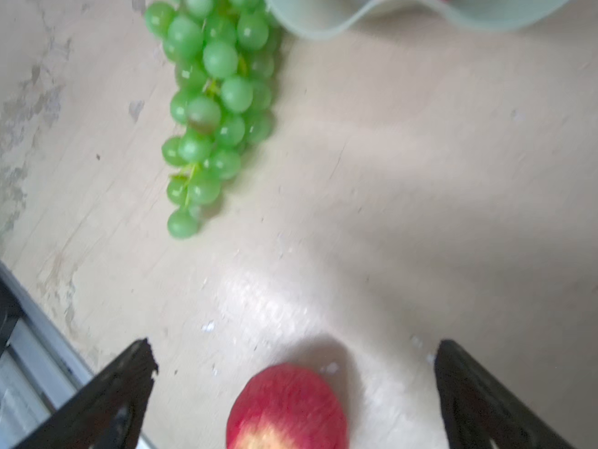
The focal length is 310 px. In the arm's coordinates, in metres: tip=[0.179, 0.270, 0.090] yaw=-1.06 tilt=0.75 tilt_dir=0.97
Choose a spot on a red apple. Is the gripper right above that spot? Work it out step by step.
Red apple: at (288, 423)
Where the gripper would land: (348, 313)
Error right in the image ≈ -0.017 m
Error up in the image ≈ -0.034 m
Image right, in the arm's axes = (cos(yaw), sin(yaw)) = (cos(-1.06), sin(-1.06)) = (0.489, -0.872)
Image up, in the arm's axes = (-sin(yaw), cos(yaw)) = (0.872, 0.489)
Move = error right × image right + error up × image up = -0.017 × (0.489, -0.872) + (-0.034) × (0.872, 0.489) = (-0.038, -0.002) m
New position = tip + move = (0.179, 0.270) + (-0.038, -0.002) = (0.141, 0.268) m
Length of the move = √((-0.038)² + (-0.002)²) = 0.038 m
Lined up (within 0.02 m)? 0.038 ≥ 0.02, so no
